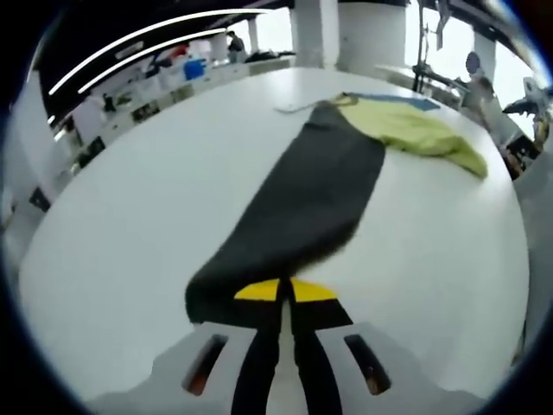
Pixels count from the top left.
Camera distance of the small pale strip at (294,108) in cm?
around 37.1 centimeters
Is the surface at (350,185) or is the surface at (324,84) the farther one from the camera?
the surface at (324,84)
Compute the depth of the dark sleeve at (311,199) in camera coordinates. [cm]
around 18.8 centimeters
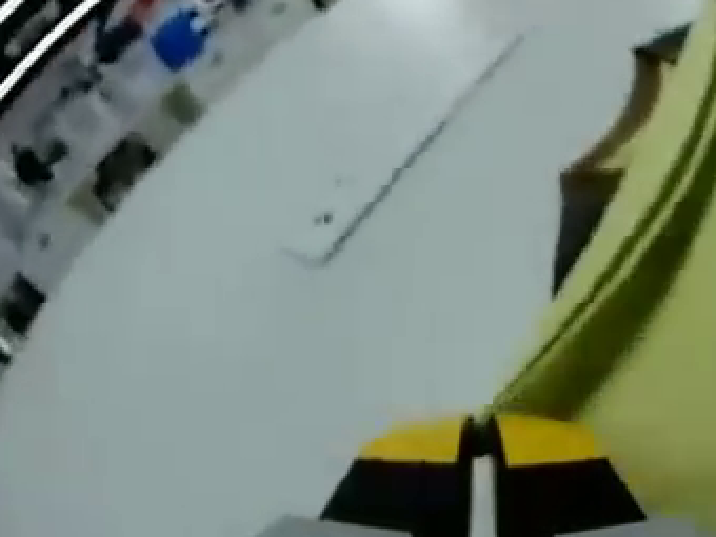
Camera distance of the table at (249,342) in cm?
around 27.7 centimeters
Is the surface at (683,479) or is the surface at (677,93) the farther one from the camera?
the surface at (677,93)
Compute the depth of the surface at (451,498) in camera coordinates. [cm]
around 7.7 centimeters
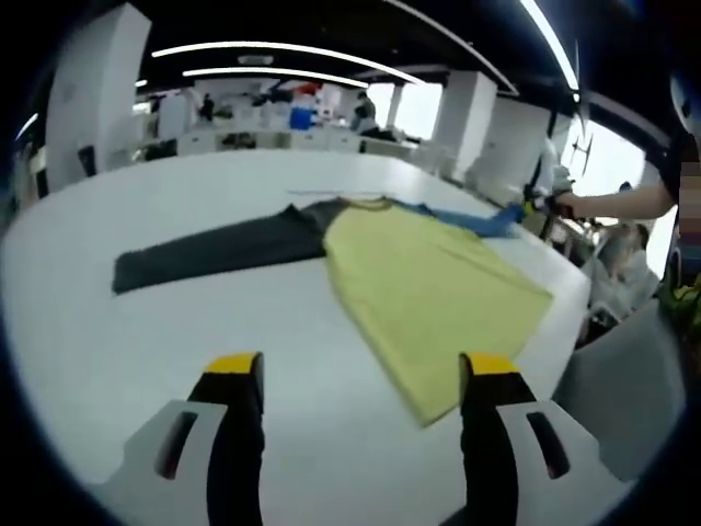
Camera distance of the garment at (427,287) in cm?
around 29.8 centimeters
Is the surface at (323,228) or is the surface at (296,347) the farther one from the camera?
the surface at (323,228)
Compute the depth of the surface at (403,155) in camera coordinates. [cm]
around 281.9 centimeters
